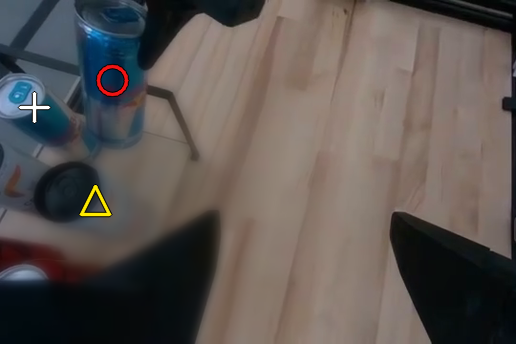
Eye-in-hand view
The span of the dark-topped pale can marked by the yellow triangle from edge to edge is 2 inches.
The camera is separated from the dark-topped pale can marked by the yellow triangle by 10 inches.
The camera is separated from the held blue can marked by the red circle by 10 inches.
